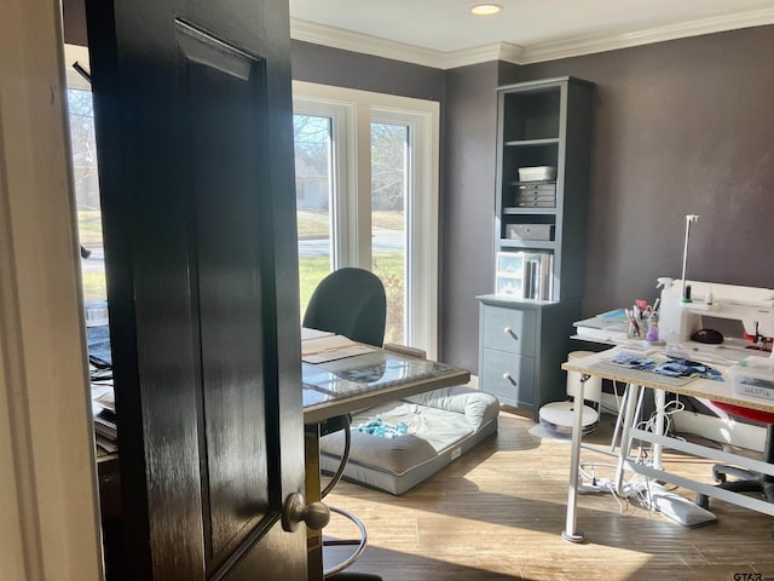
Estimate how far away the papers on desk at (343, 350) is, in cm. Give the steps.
Endpoints: (301, 360), (375, 347)
Physical size ≈ 24.1 cm
Apparent size = sqrt((375 - 301)^2 + (360 - 347)^2) = 75 px
Focal length ≈ 590 px
Distance = focal length * physical size / apparent size = 590 * 24.1 / 75 = 189.6 cm
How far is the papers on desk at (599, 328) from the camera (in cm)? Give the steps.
Endpoints: (571, 337), (626, 326)
Physical size ≈ 29.3 cm
Apparent size = sqrt((626 - 571)^2 + (337 - 326)^2) = 56 px
Distance = focal length * physical size / apparent size = 590 * 29.3 / 56 = 308.7 cm
